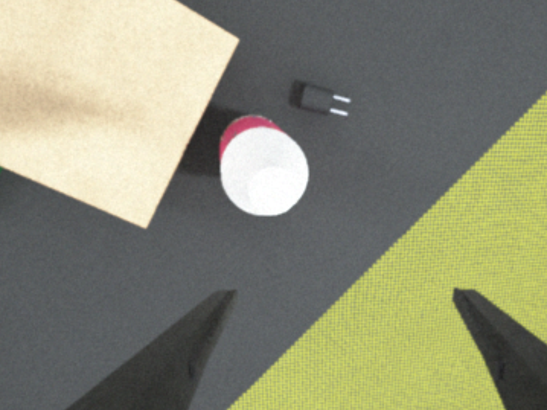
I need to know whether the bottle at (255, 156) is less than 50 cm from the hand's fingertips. Yes
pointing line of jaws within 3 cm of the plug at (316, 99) No
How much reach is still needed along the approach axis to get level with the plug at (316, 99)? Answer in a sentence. Only counting the approach direction, the plug at (316, 99) is forward of the fingertip plane by 32.9 cm.
